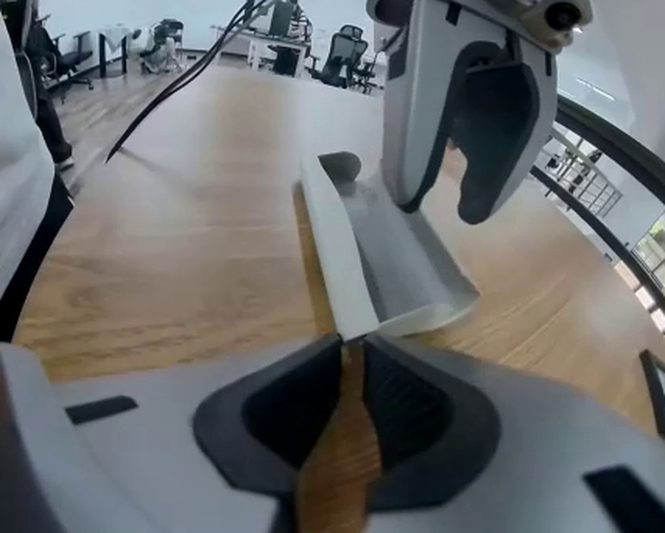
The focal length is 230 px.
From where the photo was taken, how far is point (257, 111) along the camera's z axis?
296mm

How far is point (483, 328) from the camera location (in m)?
0.148

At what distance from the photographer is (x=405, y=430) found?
0.252 ft

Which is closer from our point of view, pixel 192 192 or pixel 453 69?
pixel 453 69

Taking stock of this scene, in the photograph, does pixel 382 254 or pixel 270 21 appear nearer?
pixel 382 254

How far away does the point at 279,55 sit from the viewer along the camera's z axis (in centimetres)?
259.6

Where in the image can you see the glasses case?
(396, 253)

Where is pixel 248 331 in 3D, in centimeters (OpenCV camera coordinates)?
(-4.1, 3.3, 11.5)

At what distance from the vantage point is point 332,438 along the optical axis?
0.094 meters

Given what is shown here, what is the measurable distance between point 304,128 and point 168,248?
24.9cm

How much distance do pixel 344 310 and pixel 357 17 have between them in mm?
5778

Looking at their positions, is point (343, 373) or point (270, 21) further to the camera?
point (270, 21)

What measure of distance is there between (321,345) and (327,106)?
1.479ft

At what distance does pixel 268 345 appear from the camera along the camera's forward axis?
113 mm

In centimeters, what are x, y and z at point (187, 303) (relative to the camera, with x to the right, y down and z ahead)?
(-7.5, 2.1, 11.4)

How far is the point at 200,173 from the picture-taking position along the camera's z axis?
17.8cm

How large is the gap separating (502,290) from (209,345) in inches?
8.49

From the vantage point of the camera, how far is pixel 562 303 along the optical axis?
0.612 ft
